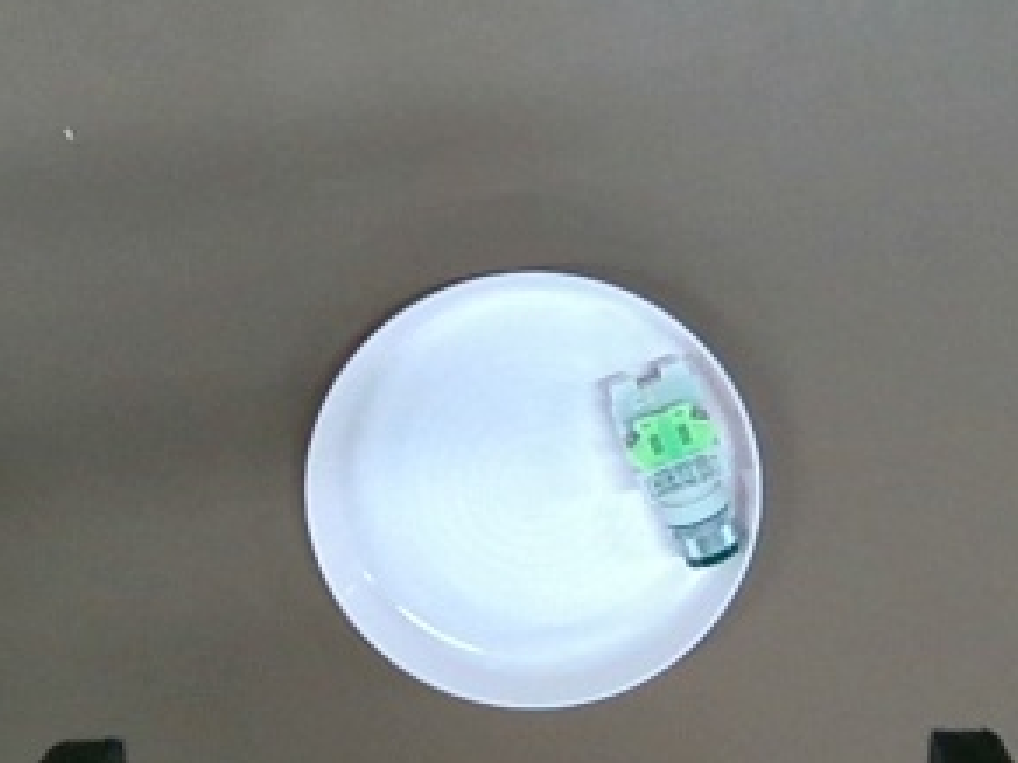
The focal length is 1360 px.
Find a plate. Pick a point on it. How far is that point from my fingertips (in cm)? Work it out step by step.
Where the fingertips would meet: pixel (530, 761), depth ≈ 16.4 cm
Plate: pixel (491, 544), depth ≈ 56.7 cm
Ahead = object depth − fingertip depth = 56.7 − 16.4 = 40.3 cm
Right of the fingertips ≈ -4.3 cm
Down from the fingertips ≈ 5.6 cm
Total distance = √(ahead² + right² + down²) = √(40.3² + (-4.3)² + 5.6²) = 40.9 cm
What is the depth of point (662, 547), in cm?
56.8
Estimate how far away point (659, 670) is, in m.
0.563
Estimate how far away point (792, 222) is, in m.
0.552
